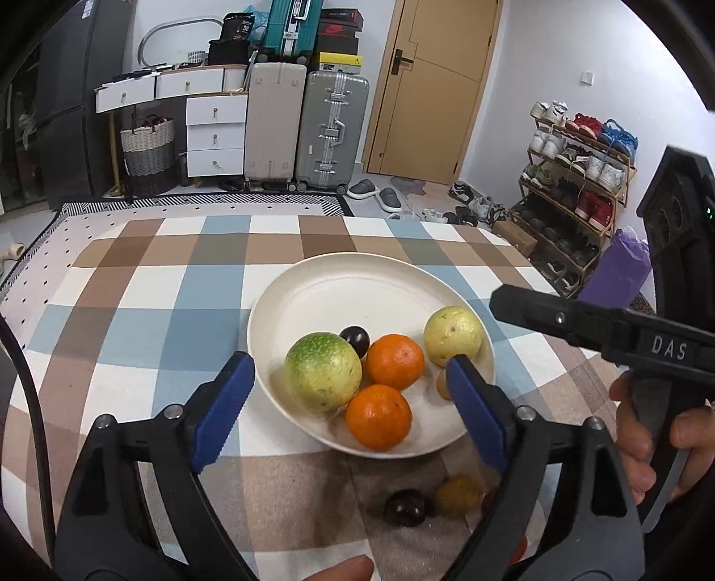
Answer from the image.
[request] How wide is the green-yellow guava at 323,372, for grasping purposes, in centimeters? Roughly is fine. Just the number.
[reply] 5
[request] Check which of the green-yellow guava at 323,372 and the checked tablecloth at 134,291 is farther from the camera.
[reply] checked tablecloth
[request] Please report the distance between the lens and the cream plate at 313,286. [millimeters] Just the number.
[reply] 275
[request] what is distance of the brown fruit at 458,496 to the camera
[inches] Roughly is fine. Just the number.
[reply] 5
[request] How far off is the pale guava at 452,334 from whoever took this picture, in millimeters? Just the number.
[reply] 209
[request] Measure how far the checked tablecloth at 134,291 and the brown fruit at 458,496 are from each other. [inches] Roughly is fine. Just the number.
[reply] 14
